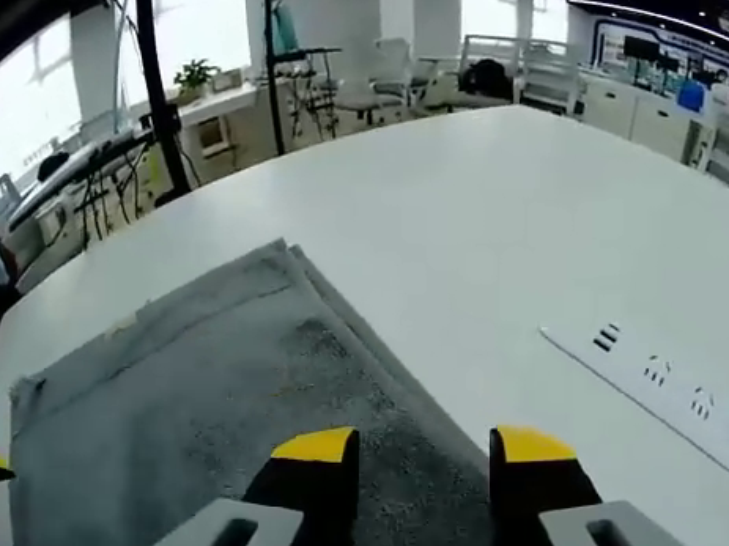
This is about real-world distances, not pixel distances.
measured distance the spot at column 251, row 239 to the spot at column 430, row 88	3378 mm
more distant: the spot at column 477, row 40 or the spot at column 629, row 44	the spot at column 629, row 44
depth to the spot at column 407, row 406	158 mm
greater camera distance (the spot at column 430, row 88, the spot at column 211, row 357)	the spot at column 430, row 88
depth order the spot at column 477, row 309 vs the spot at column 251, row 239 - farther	the spot at column 251, row 239
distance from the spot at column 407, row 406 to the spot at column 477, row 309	82 mm
